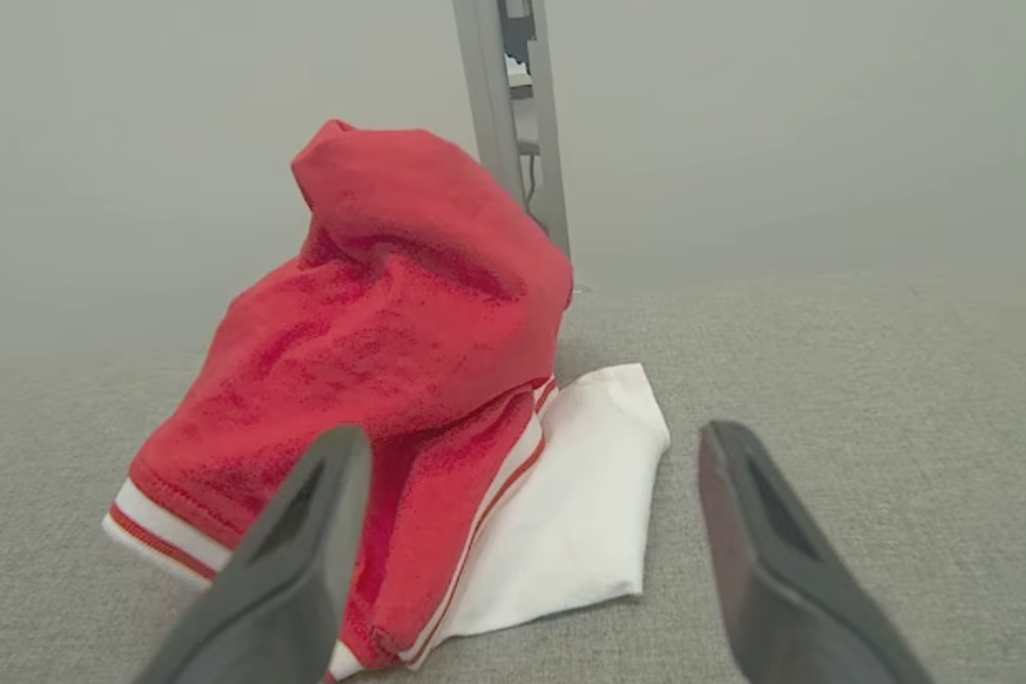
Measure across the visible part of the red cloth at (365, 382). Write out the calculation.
Real span ≈ 9.7 cm
Endpoints: (229, 309), (508, 458)
Span in the image = sqrt((508 - 229)^2 + (458 - 309)^2) = 316 px
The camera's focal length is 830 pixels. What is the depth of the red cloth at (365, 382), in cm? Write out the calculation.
Depth = focal length * real span / span in the image = 830 * 9.7 / 316 = 25.5 cm
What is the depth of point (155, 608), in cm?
27.0
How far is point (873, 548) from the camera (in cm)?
25.5
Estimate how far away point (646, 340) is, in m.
0.40
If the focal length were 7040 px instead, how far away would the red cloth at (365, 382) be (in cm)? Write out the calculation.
Depth = focal length * real span / span in the image = 7040 * 9.7 / 316 = 216.1 cm
